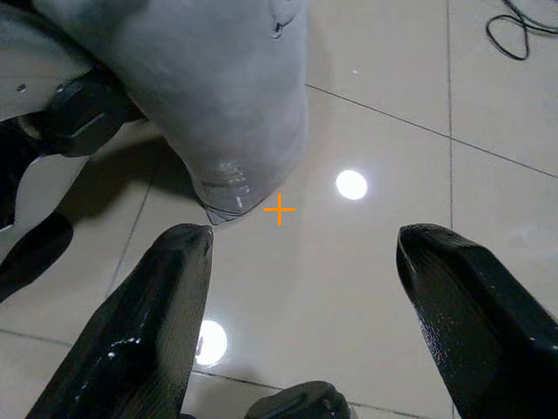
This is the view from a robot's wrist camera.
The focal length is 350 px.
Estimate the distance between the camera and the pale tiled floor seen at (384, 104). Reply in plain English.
Approximately 76.0 cm.
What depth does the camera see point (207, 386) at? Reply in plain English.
Point (207, 386) sits about 50.5 cm away.
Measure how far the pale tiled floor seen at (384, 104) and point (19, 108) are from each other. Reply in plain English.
~66.5 cm
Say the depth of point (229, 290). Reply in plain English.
The camera is 54.5 cm from point (229, 290).
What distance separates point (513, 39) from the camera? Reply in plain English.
That's 95.7 cm.
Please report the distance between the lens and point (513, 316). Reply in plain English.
6.0 cm or so.
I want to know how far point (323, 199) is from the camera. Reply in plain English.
63.3 cm.
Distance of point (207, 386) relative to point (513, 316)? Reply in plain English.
Best guess: 52.4 cm.
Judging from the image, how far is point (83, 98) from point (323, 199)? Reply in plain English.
42.6 cm
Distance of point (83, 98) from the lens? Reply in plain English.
Depth: 29.0 cm.
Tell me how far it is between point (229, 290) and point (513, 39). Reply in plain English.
Estimated: 100.0 cm.
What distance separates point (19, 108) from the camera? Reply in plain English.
Around 26.3 cm.
